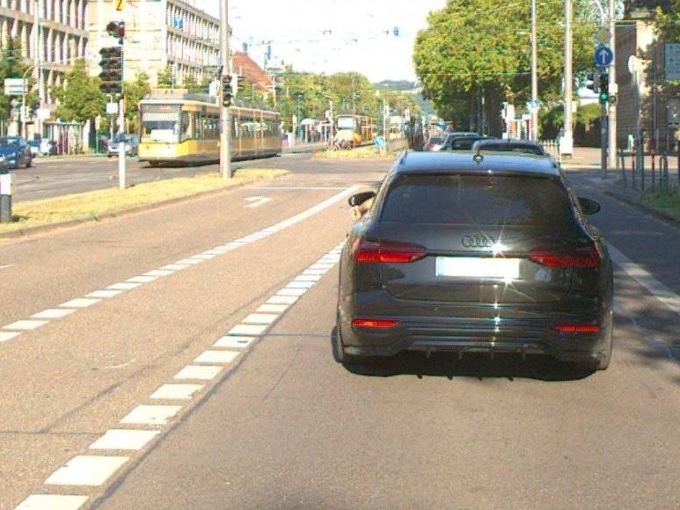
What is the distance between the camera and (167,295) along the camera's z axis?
45.1 ft

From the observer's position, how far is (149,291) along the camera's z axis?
46.6ft

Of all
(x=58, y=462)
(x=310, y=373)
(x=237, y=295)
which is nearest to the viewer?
(x=58, y=462)

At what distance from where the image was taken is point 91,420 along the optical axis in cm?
797

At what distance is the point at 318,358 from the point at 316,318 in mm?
2079

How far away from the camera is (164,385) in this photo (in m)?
9.13

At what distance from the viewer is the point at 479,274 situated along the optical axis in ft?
28.9

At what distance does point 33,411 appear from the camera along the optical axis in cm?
816

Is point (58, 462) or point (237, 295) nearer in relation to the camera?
point (58, 462)

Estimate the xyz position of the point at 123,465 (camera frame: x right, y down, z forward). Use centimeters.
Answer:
(-100, 93, 683)

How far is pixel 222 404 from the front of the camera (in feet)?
27.9

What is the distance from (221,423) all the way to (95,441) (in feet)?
2.41

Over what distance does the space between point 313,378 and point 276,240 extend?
11.5 m

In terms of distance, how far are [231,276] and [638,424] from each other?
817 cm

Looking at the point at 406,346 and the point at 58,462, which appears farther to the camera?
the point at 406,346

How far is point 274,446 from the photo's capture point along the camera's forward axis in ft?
23.7

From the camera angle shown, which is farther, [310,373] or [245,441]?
[310,373]

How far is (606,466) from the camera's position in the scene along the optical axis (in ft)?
22.4

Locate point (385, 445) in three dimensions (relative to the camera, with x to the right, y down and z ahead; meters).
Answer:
(0.28, 1.10, 8.75)

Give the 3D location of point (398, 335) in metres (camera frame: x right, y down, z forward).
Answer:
(0.36, 0.46, 8.73)

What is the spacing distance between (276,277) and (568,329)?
7297mm

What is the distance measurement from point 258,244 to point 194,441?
12.5m

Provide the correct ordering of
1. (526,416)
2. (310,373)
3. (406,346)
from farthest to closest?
1. (310,373)
2. (406,346)
3. (526,416)
